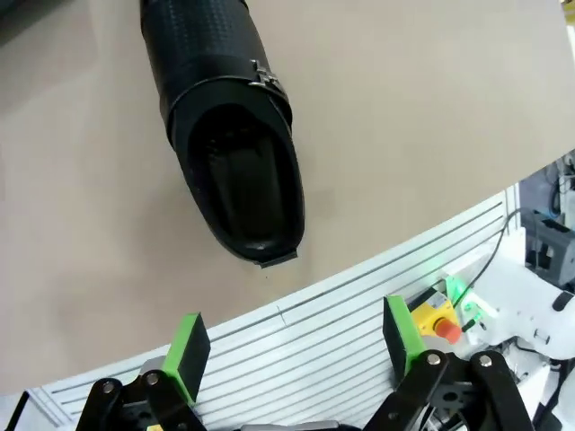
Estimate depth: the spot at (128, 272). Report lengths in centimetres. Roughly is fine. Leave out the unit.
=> 27
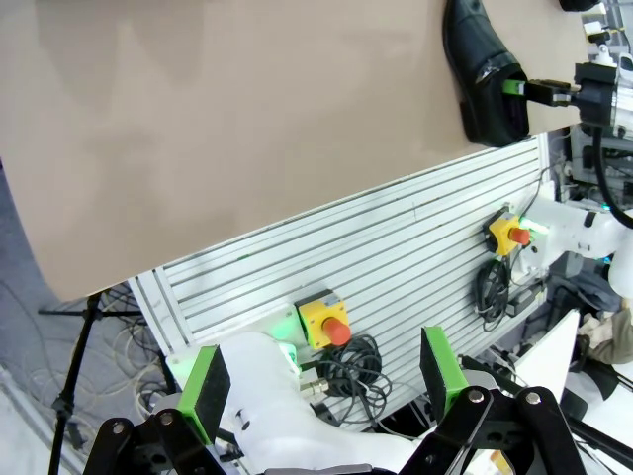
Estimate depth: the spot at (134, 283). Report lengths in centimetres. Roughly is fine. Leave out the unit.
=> 50
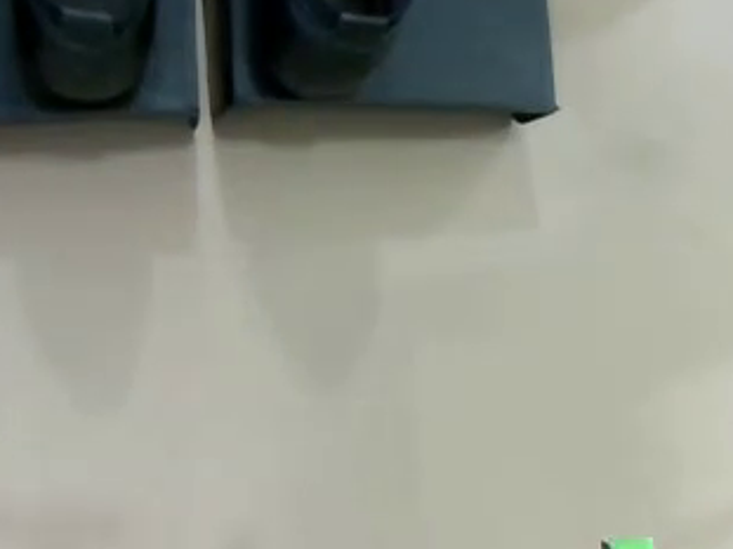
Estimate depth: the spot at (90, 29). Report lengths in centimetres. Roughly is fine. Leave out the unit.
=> 37
